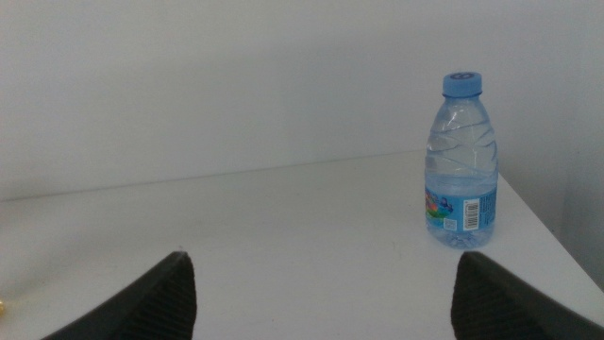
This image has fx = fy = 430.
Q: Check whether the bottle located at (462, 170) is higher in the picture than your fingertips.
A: Yes.
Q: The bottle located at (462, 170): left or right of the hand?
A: Right.
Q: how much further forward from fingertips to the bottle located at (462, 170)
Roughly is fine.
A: ~26 cm.
